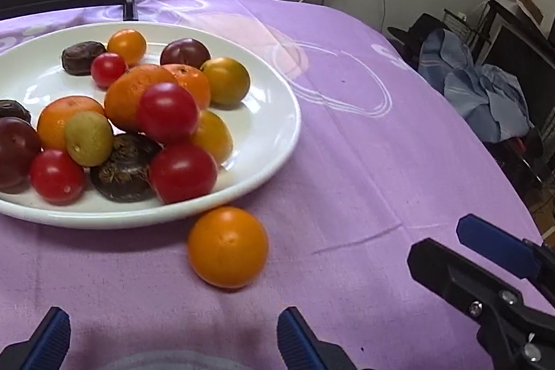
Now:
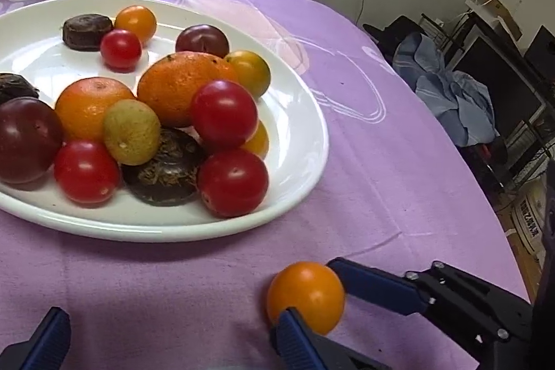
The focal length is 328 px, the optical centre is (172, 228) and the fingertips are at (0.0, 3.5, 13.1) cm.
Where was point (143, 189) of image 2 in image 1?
[105, 187]
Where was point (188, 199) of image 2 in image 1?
[145, 194]
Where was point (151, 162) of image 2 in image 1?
[108, 162]
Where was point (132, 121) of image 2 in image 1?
[81, 127]
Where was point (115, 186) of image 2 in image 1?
[79, 185]
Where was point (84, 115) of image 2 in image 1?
[55, 128]
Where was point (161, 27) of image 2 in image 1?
[151, 46]
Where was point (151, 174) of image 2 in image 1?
[108, 173]
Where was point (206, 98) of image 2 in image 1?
[146, 100]
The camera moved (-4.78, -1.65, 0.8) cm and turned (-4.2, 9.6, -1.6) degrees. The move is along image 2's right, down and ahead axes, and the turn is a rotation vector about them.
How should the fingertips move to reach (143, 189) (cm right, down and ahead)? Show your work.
Same point in image 1: (105, 187)
Lens distortion: small
Without the rotation = (105, 187) rotated by (4.2, -9.6, 1.6) degrees = (45, 157)
Disparity in x = 45 − 143 = -98 px
Pixels from centre = 45 − 172 = -127 px
Depth = (focal length × move right − pixels from centre × move ahead) ÷ disparity = (328 × (-4.78) − (-127) × 0.8) ÷ (-98) = (-1567.84 − (-101.6)) ÷ (-98) = -1466.24 ÷ (-98) = 15.0 cm
Right of the camera = (x − centre x) × depth ÷ focal length = (143 − 172) × 15.0 ÷ 328 = -1.3 cm
Down from the camera = (y − centre y) × depth ÷ focal length = (189 − 228) × 15.0 ÷ 328 = -1.8 cm
From the fingertips = (right, down, depth) − fingertips = (-1.3, -1.8, 15.0) − (0.0, 3.5, 13.1) = (-1.3, -5.3, 1.9) cm
Would closing now pinch that exact spot? no
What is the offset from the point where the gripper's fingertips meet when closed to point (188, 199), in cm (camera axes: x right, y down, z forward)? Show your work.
Same point in image 1: (145, 194)
Lens distortion: small
Without the rotation = (145, 194) rotated by (4.2, -9.6, 1.6) degrees = (89, 167)
Disparity in x = 89 − 188 = -99 px
Pixels from centre = 89 − 172 = -83 px
Depth = (focal length × move right − pixels from centre × move ahead) ÷ disparity = (328 × (-4.78) − (-83) × 0.8) ÷ (-99) = (-1567.84 − (-66.4)) ÷ (-99) = -1501.44 ÷ (-99) = 15.2 cm
Right of the camera = (x − centre x) × depth ÷ focal length = (188 − 172) × 15.2 ÷ 328 = 0.7 cm
Down from the camera = (y − centre y) × depth ÷ focal length = (199 − 228) × 15.2 ÷ 328 = -1.3 cm
From the fingertips = (right, down, depth) − fingertips = (0.7, -1.3, 15.2) − (0.0, 3.5, 13.1) = (0.7, -4.8, 2.1) cm
Would closing now pinch that exact spot? no
